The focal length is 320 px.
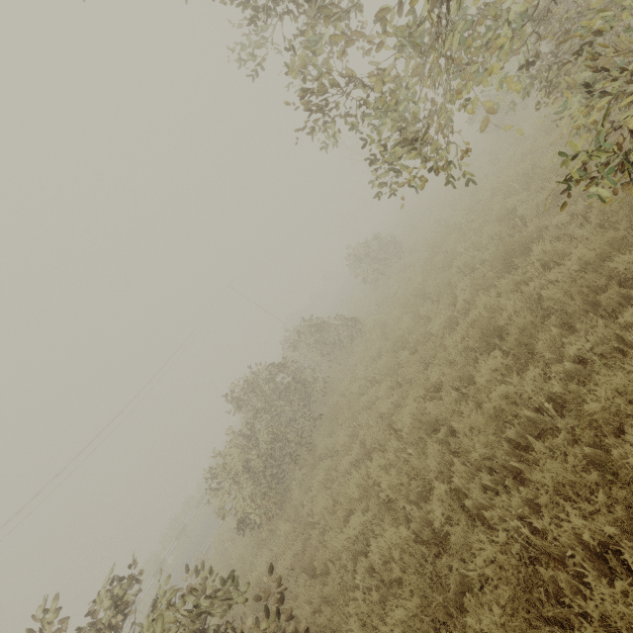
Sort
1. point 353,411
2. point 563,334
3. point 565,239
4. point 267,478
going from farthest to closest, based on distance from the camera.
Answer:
point 267,478, point 353,411, point 565,239, point 563,334

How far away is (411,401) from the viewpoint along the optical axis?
6.59 m

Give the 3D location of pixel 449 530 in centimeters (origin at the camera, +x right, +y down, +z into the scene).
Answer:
(173, 279, 412)

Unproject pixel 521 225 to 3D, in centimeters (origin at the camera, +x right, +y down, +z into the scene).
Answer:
(505, -225, 779)

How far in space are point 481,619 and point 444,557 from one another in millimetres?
716

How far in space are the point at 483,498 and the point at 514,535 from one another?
2.63 feet

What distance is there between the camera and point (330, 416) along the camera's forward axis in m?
10.2

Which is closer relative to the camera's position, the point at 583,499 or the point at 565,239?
the point at 583,499

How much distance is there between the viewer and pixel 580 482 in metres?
3.03

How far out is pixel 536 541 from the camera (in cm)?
297

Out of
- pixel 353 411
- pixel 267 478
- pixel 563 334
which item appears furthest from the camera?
pixel 267 478

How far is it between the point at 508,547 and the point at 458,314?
5071mm

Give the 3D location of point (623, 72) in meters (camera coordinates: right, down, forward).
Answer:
(2.69, -2.13, 2.77)

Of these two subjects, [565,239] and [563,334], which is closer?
[563,334]

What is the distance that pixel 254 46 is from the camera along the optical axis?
498cm

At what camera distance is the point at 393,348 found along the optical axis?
33.0 ft

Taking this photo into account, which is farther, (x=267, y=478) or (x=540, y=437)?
(x=267, y=478)

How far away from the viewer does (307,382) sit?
41.1ft

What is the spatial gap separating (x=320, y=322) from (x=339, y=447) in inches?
278

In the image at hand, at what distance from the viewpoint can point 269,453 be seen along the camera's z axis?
34.2ft

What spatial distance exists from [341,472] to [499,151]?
45.7ft
